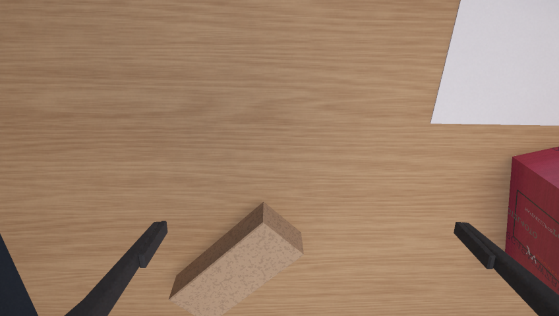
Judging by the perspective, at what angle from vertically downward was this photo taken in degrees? 27 degrees
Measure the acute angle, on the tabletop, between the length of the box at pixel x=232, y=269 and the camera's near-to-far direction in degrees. 48 degrees
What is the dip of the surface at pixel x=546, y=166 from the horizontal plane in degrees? 90 degrees
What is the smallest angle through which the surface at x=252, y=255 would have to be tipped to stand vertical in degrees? 90 degrees
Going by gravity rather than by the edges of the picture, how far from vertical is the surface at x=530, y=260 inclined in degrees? 0 degrees
